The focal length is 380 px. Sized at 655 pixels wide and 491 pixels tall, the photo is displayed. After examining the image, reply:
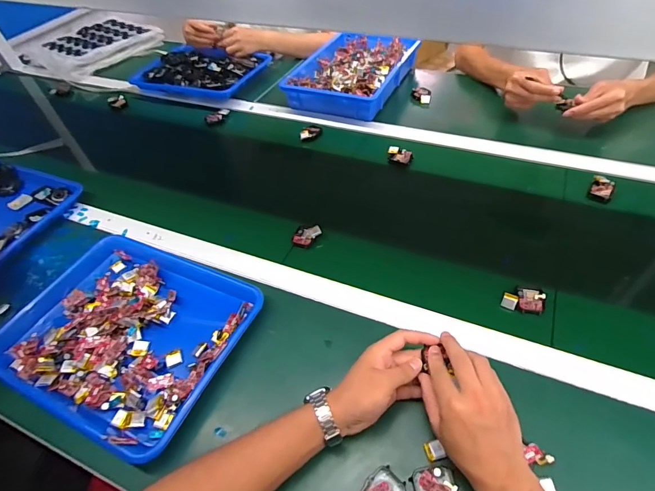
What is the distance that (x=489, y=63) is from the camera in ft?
2.803

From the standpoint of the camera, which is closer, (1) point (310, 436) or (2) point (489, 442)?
(2) point (489, 442)

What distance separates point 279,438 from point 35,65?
1.385 metres

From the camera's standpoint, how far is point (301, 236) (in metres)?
0.637

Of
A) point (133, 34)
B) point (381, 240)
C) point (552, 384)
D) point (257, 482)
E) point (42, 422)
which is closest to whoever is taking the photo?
point (257, 482)

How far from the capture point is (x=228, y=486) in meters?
0.369

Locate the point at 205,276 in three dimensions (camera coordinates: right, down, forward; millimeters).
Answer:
(-186, 47, 598)

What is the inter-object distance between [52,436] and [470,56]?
1.051m

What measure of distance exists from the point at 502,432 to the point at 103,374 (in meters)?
0.489

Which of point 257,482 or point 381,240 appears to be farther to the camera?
point 381,240

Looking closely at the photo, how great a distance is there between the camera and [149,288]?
0.593 metres

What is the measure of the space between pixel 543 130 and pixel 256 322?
0.758 meters

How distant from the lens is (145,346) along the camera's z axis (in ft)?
1.779

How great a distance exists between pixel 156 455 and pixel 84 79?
1132mm

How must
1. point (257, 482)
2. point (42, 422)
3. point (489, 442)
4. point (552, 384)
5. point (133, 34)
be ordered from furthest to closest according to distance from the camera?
point (133, 34) → point (42, 422) → point (552, 384) → point (257, 482) → point (489, 442)

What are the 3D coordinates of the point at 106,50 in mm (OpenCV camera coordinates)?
(-633, -565, 1140)

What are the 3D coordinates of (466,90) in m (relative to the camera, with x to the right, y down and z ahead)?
(0.340, -0.378, 0.897)

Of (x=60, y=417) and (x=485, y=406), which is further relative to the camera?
(x=60, y=417)

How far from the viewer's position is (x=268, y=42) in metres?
1.048

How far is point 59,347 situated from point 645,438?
73.1cm

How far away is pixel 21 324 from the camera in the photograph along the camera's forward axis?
1.914ft

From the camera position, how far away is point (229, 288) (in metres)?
0.580

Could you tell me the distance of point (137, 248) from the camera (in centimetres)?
65.8
